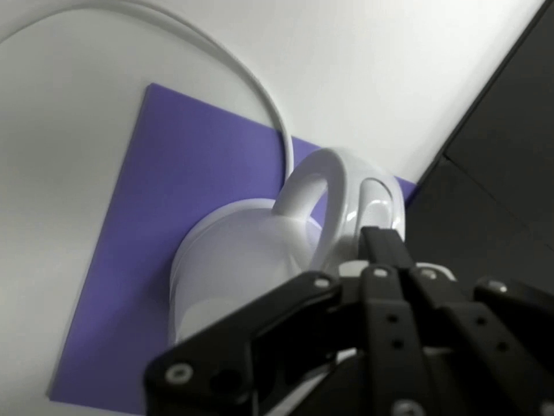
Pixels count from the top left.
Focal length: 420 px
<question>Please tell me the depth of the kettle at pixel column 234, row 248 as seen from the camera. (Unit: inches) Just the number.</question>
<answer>10.3</answer>
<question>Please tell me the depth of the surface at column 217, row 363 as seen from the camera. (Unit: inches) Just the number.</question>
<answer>3.5</answer>
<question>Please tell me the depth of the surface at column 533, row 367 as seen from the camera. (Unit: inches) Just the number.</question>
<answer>3.1</answer>
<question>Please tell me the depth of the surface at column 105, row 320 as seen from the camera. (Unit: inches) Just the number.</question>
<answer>13.2</answer>
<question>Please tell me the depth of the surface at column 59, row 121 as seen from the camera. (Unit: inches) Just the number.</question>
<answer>11.9</answer>
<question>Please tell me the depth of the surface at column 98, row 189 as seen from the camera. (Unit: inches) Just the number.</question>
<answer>12.5</answer>
